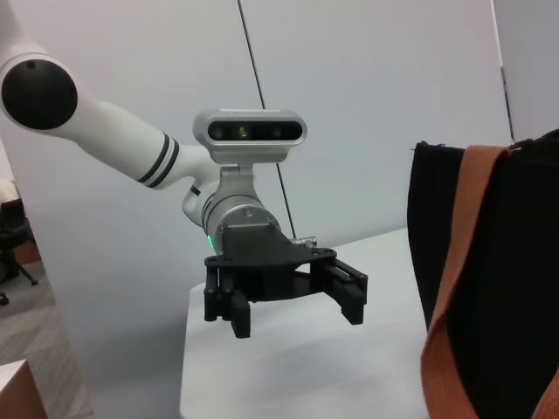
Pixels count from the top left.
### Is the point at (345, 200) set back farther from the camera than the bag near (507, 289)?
yes

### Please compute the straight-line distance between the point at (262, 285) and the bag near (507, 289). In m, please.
0.201 meters

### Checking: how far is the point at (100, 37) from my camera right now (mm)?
786 millimeters

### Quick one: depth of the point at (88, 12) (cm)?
77.8 centimeters

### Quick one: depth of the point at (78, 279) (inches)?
33.3 inches

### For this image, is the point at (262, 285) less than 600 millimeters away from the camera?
yes

